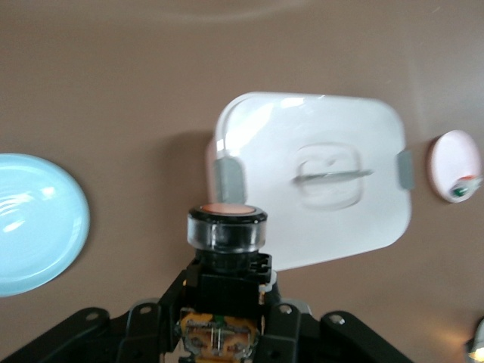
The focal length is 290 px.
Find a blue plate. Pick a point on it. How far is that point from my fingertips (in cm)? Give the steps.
Where the fingertips would meet: at (226, 295), depth ≈ 16.4 cm
Blue plate: at (44, 209), depth ≈ 41.3 cm
Ahead = object depth − fingertip depth = 41.3 − 16.4 = 24.9 cm
Right of the fingertips ≈ -27.4 cm
Down from the fingertips ≈ -2.7 cm
Straight-line distance = √(ahead² + right² + down²) = √(24.9² + (-27.4)² + (-2.7)²) = 37.1 cm
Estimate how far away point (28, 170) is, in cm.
40.5
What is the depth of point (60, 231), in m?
0.418
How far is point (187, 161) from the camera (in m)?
0.500
